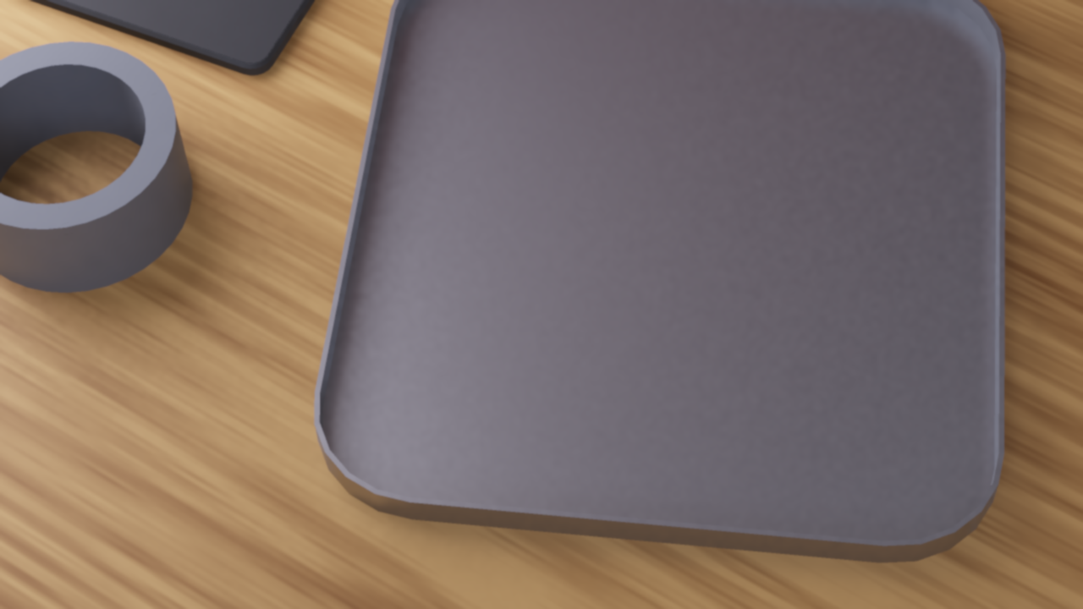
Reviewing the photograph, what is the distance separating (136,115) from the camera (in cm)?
100.0

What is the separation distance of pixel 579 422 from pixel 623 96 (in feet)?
0.572

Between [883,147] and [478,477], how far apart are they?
0.245 meters

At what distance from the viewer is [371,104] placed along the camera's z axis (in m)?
1.035

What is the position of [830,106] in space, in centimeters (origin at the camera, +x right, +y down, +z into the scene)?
(13.2, -9.0, 102.4)

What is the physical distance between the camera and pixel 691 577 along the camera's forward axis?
89.9 cm

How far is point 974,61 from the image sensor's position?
1.037 m

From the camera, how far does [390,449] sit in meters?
0.931

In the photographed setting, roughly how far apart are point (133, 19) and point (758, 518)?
38.5 centimetres

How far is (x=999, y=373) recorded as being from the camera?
93.1cm

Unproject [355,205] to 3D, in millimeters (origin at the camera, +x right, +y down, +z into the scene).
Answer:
(-81, -43, 985)

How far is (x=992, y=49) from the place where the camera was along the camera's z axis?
40.98 inches

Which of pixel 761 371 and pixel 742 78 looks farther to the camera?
pixel 742 78

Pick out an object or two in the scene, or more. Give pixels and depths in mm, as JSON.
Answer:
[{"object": "tray", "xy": [678, 274], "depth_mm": 976}]

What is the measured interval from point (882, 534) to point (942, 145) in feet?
0.657

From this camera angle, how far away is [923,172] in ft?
3.290

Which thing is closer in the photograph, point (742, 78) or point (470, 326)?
point (470, 326)

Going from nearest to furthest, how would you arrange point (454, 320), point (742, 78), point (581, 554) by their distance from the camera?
point (581, 554)
point (454, 320)
point (742, 78)
